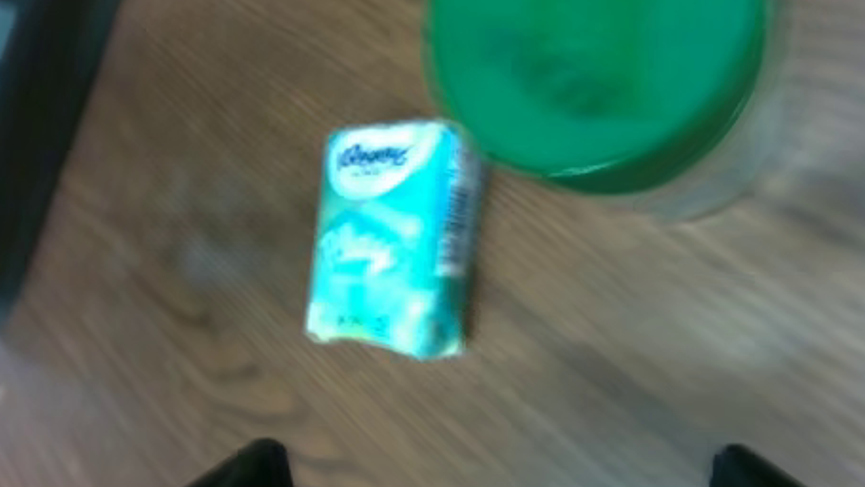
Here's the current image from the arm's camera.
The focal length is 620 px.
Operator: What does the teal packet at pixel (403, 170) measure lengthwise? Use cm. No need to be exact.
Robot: 7 cm
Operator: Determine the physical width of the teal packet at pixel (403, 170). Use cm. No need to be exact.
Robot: 5 cm
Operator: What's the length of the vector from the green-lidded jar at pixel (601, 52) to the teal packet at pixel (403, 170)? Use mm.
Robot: 100 mm
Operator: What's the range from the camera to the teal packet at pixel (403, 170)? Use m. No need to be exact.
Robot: 0.19 m
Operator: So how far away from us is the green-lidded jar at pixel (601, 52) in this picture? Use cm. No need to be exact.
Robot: 11 cm
